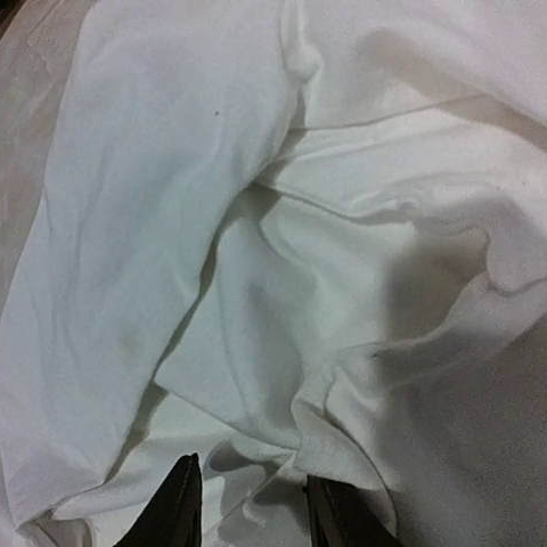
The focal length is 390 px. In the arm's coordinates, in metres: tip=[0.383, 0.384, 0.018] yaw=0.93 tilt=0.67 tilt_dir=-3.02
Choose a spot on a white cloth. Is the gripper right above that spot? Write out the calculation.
White cloth: at (308, 310)
Where the gripper would land: (267, 461)
Gap right in the picture ≈ 0.013 m
Gap up in the picture ≈ 0.043 m
Picture right, in the arm's axes = (cos(yaw), sin(yaw)) = (cos(0.93), sin(0.93)) = (0.598, 0.802)
Picture up, in the arm's axes = (-sin(yaw), cos(yaw)) = (-0.802, 0.598)
Move = gap right × picture right + gap up × picture up = 0.013 × (0.598, 0.802) + 0.043 × (-0.802, 0.598) = (-0.027, 0.036) m
Target = tip + move = (0.383, 0.384) + (-0.027, 0.036) = (0.356, 0.420) m
Distance to move = √((-0.027)² + 0.036²) = 0.045 m
Lined up (within 0.02 m)? 0.045 ≥ 0.02, so no
